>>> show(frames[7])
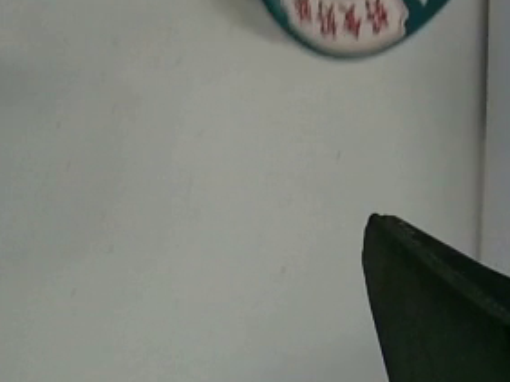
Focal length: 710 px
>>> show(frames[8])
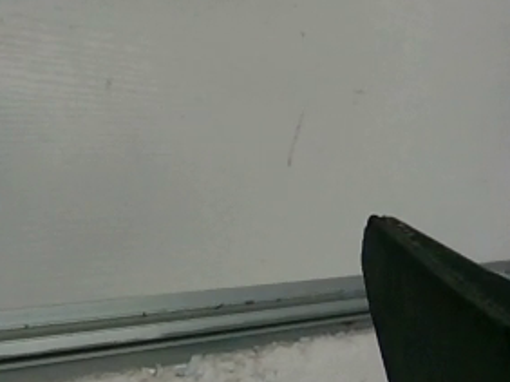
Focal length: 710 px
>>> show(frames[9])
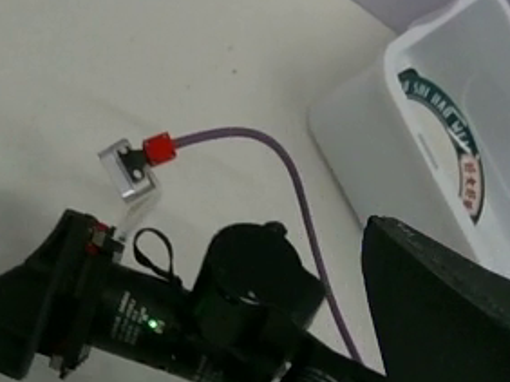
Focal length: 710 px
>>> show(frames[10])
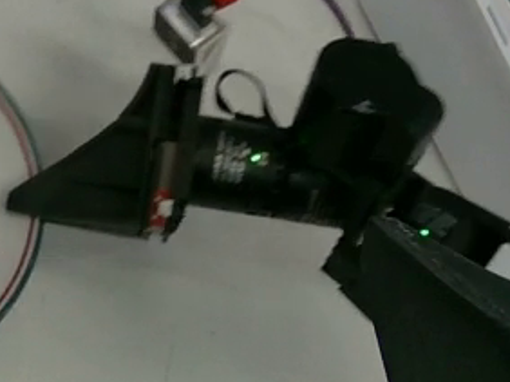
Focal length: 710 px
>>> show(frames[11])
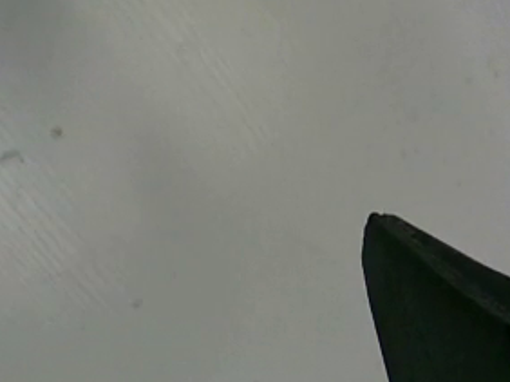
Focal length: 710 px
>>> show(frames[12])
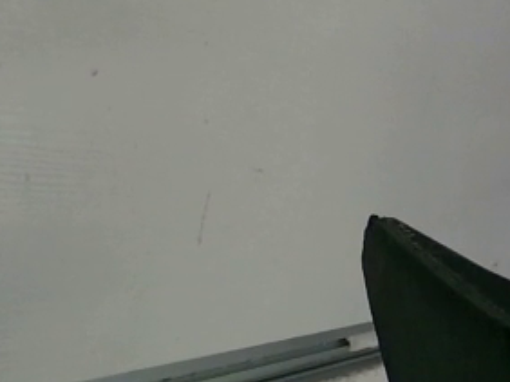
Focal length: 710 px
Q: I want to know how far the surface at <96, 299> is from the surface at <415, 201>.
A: ~27.4 cm
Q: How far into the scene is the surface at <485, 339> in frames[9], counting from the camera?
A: 9.7 cm or so.
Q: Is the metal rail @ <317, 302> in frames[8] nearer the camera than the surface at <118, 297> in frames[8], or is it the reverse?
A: That would be the surface at <118, 297> in frames[8].
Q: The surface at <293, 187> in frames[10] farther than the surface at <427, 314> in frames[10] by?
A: Close to 28.1 cm.
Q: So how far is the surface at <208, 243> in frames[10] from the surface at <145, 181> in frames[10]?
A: Approximately 19.5 cm.
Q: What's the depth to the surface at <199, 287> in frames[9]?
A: 40.3 cm, roughly.
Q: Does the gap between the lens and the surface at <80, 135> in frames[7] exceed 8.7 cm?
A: yep
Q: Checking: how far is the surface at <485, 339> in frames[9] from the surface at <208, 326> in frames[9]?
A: Around 31.5 cm.
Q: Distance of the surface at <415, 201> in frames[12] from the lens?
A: Somewhere near 53.9 cm.
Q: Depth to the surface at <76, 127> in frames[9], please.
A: About 60.5 cm from the camera.
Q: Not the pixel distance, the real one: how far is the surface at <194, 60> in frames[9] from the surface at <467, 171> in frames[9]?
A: Just about 40.0 cm.
